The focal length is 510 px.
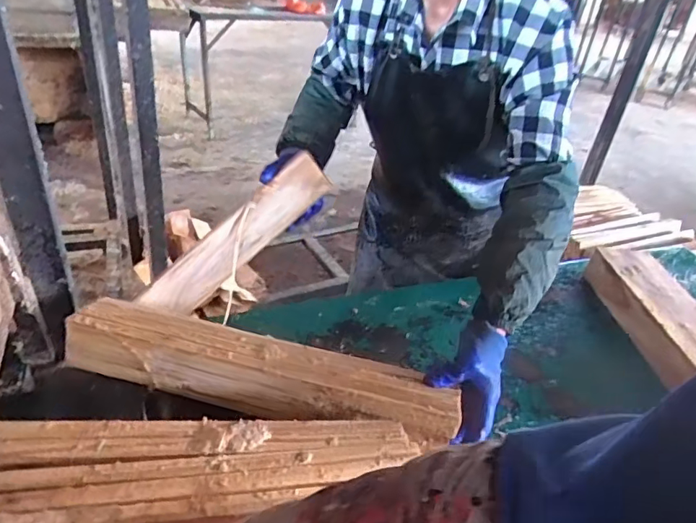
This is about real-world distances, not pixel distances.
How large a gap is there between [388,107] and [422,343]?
15.85 inches

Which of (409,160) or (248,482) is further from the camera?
(409,160)

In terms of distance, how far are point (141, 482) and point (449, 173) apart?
0.687 m

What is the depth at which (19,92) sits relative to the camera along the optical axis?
61.6cm

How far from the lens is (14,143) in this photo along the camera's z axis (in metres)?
0.633

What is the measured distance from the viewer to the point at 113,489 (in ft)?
1.637

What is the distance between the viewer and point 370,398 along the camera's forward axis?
628 millimetres

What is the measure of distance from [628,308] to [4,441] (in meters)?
0.951

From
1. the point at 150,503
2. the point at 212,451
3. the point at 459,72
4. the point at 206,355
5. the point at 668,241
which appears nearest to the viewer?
the point at 150,503

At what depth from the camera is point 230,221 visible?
83.9cm

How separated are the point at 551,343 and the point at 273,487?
57.0 cm

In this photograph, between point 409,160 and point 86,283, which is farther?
point 86,283

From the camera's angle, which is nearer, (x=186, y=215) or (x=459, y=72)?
(x=459, y=72)

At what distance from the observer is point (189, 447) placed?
547mm

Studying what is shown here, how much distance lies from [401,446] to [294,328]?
314mm

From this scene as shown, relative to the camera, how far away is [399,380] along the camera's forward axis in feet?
2.197

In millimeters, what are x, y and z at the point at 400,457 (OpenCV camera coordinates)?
(59, 220, 574)

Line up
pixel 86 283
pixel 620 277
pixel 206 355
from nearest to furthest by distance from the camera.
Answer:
pixel 206 355
pixel 620 277
pixel 86 283

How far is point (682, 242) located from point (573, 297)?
3.671ft

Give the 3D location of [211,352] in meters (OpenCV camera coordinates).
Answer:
(-0.176, 0.118, 0.664)

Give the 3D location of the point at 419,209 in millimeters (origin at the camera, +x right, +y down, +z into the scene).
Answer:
(142, -105, 1024)

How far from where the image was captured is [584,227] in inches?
76.09

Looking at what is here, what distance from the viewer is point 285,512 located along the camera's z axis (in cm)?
42.0
